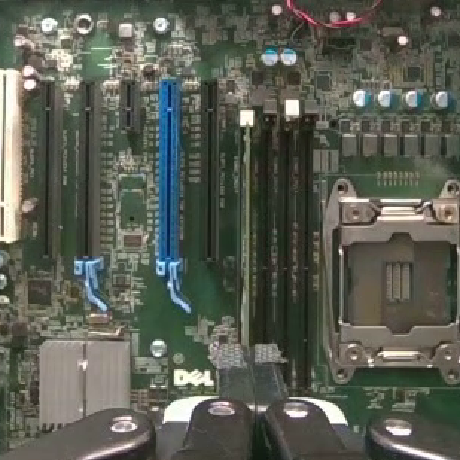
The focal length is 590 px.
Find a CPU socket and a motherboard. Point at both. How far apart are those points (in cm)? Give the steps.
CPU socket: at (395, 255), depth ~ 29.7 cm
Motherboard: at (200, 185), depth ~ 30.3 cm
Offset across the image ~ 10.5 cm
Depth offset = 30.3 - 29.7 = 0.6 cm
Distance = sqrt(offset across the image**2 + depth offset**2) = sqrt(10.5**2 + 0.6**2) = 10.5 cm
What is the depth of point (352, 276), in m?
0.298
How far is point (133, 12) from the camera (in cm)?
30.7
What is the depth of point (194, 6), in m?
0.307
